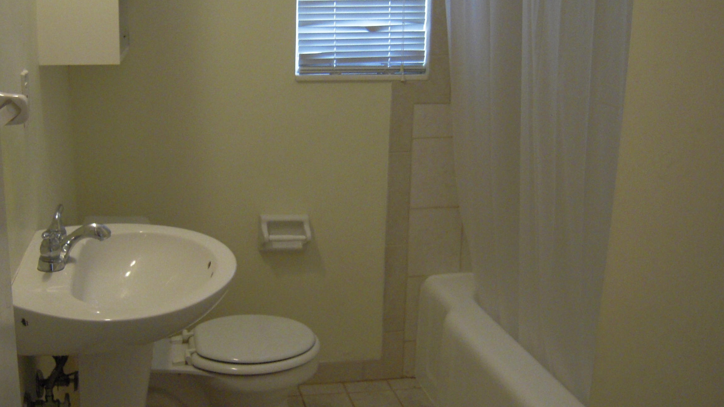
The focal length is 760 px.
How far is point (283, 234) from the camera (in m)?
2.58
